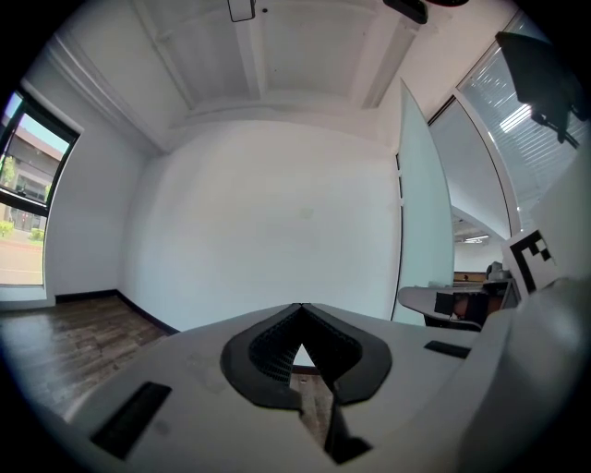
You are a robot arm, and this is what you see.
How far away from the viewer does the spot at pixel (265, 160) sit? Answer in m. Round it.
=> ~1.2m.
How far away from the viewer does the spot at pixel (344, 139) sit? Answer in m. Round it.
=> ~1.3m.
How far away from the viewer does the spot at pixel (204, 153) sit? Answer in m. Round it.
=> ~1.2m.
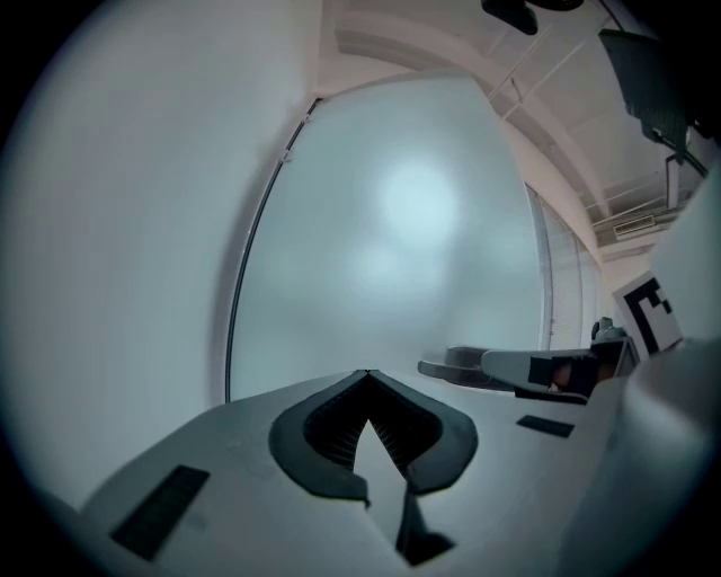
How far away from the viewer does the spot at pixel (304, 148) sit? Answer in m. Round it.
=> ~0.7m.
How far away from the viewer does the spot at pixel (275, 255) sit? Answer in m. Round it.
=> ~0.6m.
How far away from the viewer does the spot at pixel (318, 242) sit? Answer in m. Round it.
=> ~0.5m.
